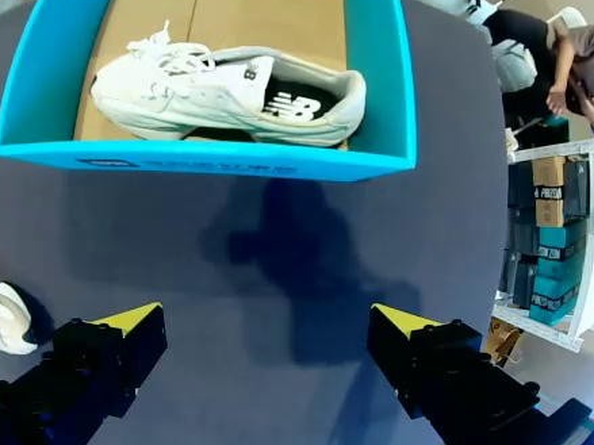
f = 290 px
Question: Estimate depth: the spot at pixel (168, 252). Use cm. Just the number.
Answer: 31.1

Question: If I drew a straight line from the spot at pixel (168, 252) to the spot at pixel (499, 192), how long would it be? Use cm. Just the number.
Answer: 51.4

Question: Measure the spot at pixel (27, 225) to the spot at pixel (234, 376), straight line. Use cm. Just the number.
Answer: 36.3

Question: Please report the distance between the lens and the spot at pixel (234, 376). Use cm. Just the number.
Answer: 33.5

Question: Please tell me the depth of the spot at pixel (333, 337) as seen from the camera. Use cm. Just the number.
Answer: 35.5

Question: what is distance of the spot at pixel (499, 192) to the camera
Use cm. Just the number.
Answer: 39.7

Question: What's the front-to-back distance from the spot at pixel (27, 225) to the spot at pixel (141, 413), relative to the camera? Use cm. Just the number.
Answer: 4.7

